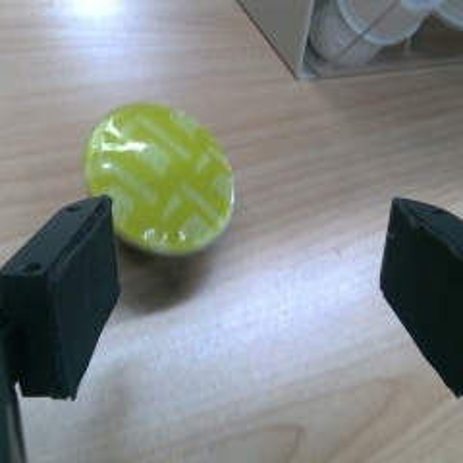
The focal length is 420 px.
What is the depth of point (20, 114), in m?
0.189
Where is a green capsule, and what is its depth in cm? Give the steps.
Position in the image: (161, 180)
Opposite edges: (116, 110), (204, 246)
Size in pixels = √((204 − 116)² + (246 − 110)²) = 162 px
Physical size ≈ 5.2 cm
Depth = focal length × physical size / size in pixels = 420 × 5.2 / 162 = 13.5 cm
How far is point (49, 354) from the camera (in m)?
0.070
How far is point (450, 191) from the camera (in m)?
0.204
